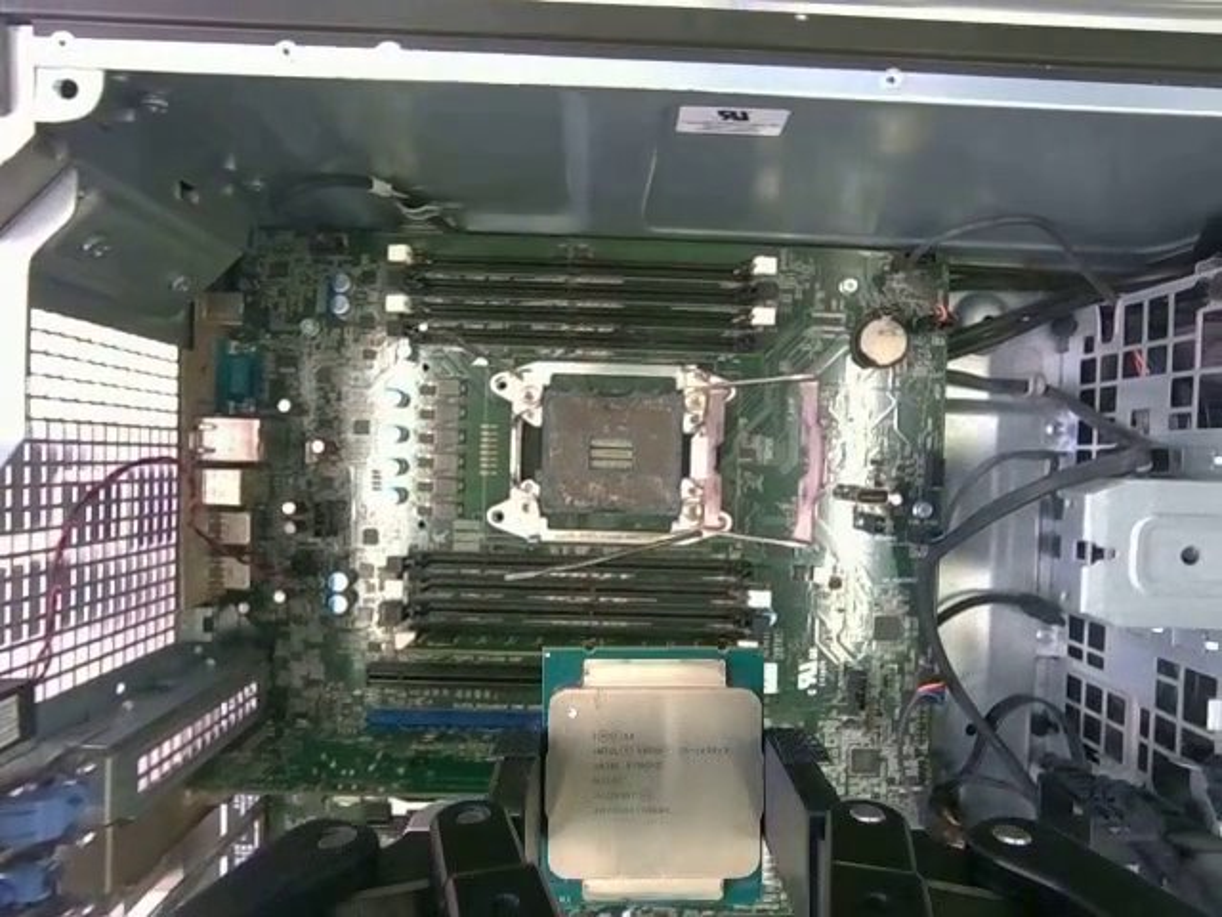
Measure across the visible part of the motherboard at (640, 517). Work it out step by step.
Physical span ≈ 30.5 cm
Edge pixels: (205, 509), (936, 523)
Apparent span = √((936 − 205)² + (523 − 509)²) = 731 px
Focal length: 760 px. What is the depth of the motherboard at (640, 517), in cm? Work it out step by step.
Distance = focal length × physical span / apparent span = 760 × 30.5 / 731 = 31.7 cm
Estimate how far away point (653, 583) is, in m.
0.322
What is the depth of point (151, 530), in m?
0.267
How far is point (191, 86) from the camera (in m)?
0.181
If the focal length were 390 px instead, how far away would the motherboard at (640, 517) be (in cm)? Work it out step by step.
Distance = focal length × physical span / apparent span = 390 × 30.5 / 731 = 16.3 cm
